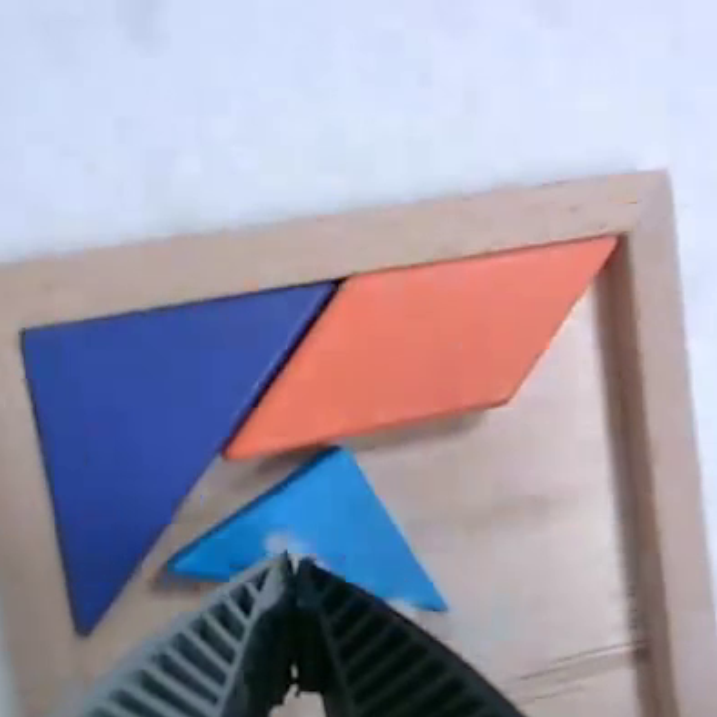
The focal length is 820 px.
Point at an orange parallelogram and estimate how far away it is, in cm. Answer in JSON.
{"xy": [428, 348], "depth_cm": 13.6}
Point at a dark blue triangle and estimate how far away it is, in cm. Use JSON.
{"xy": [137, 410], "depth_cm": 12.8}
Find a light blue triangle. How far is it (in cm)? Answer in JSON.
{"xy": [330, 519], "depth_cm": 14.0}
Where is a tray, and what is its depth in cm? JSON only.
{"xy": [659, 457], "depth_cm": 15.0}
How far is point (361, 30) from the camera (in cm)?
14.3
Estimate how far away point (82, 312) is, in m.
0.126
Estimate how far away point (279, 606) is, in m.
0.116
